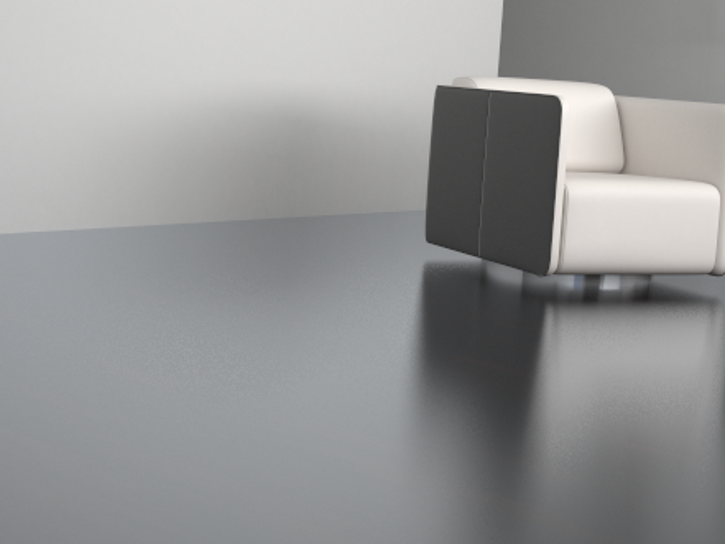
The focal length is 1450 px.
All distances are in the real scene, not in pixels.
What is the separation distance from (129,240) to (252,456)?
292 centimetres

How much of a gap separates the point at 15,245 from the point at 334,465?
2785 millimetres

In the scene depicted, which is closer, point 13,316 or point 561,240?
point 13,316

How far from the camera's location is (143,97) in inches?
230

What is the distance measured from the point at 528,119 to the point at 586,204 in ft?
1.16

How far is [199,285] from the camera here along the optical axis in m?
4.54

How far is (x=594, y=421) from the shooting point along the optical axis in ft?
10.3

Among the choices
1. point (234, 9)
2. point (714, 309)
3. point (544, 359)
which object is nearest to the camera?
point (544, 359)

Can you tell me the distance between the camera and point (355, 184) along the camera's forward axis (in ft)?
22.9

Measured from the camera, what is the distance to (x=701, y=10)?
27.9 ft

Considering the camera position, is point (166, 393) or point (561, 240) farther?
point (561, 240)

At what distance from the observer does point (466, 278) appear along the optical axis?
5092mm

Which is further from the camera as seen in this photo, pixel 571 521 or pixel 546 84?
pixel 546 84

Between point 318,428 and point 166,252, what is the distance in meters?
2.44

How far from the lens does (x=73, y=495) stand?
92.4 inches

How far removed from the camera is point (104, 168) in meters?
5.74

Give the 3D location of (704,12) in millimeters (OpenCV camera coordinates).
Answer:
(1994, -1522, 8496)

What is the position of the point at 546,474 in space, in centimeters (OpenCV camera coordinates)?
(33, 37, 269)

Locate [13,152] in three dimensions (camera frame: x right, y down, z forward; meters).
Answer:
(-1.32, -0.45, 5.39)

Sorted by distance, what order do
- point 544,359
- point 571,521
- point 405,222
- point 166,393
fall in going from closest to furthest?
point 571,521 < point 166,393 < point 544,359 < point 405,222

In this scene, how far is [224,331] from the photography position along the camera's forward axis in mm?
3817

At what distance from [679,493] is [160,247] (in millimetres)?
3044

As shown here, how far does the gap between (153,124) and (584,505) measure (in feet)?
12.3
